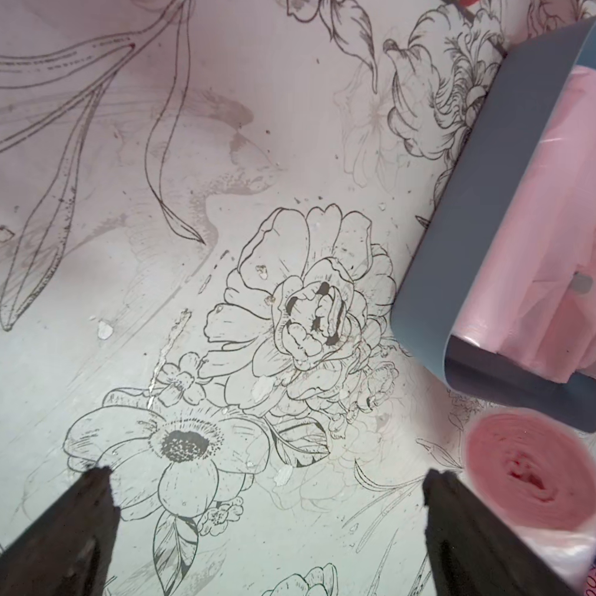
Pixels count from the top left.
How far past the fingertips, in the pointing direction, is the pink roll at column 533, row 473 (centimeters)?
5.6 centimeters ahead.

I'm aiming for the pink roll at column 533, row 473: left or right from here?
Right, as far as I can tell.

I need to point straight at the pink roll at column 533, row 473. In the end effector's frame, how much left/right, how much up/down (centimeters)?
Go 11.4 centimeters right and 6.6 centimeters down.

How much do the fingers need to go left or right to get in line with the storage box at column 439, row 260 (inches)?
Something like 3.3 inches right.

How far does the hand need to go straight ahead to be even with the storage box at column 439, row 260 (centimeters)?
12.1 centimeters ahead.

